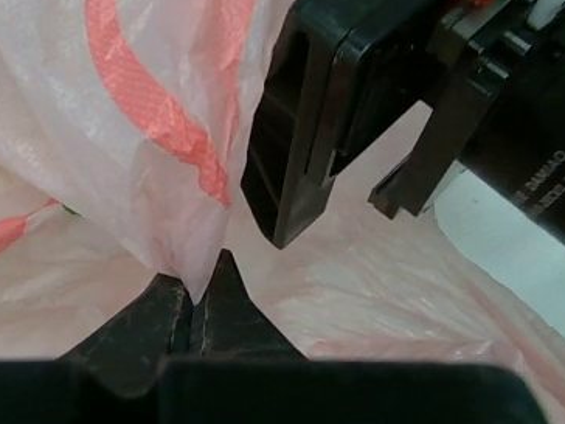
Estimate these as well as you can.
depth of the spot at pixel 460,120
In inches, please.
Roughly 5.4 inches from the viewpoint.
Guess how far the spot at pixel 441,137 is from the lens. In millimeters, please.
146 millimeters.
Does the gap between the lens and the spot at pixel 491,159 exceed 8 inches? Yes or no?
No
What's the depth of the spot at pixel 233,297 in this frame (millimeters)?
Estimated at 109 millimeters.
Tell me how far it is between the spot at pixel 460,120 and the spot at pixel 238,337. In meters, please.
Straight line: 0.075 meters.
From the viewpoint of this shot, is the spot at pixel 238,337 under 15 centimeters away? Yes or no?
Yes
